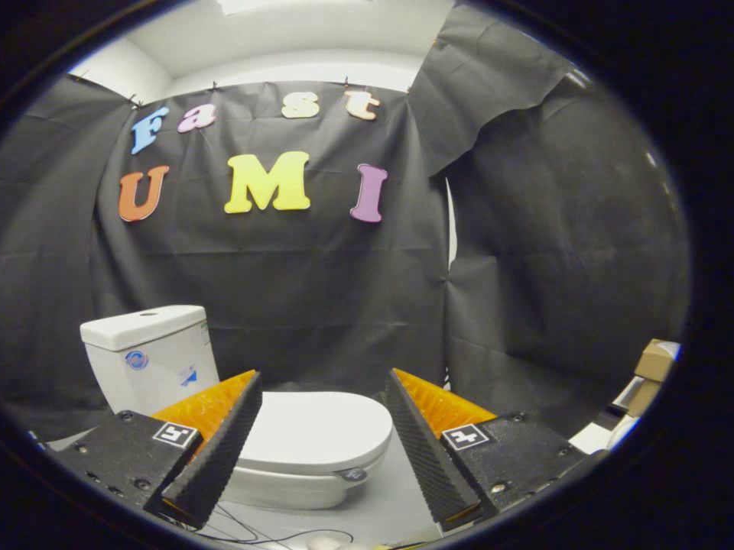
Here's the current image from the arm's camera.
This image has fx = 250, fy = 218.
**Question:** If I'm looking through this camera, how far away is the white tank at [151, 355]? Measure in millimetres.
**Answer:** 316

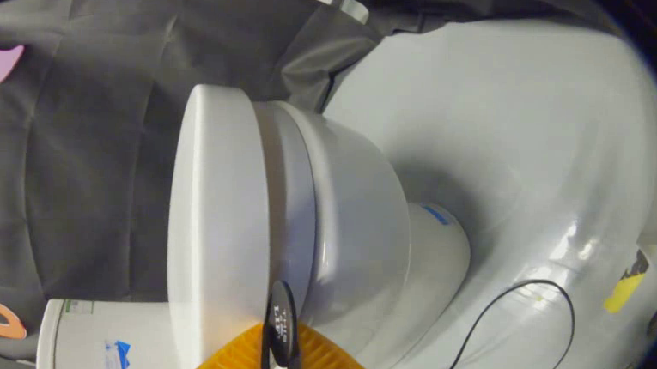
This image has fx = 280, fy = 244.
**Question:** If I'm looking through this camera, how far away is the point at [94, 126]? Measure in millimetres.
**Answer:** 621

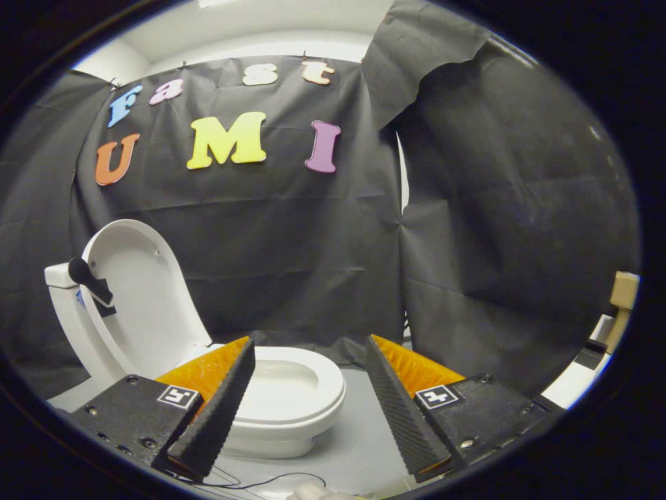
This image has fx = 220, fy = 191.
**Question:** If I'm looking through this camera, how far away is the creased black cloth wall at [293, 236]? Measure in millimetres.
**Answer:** 1057

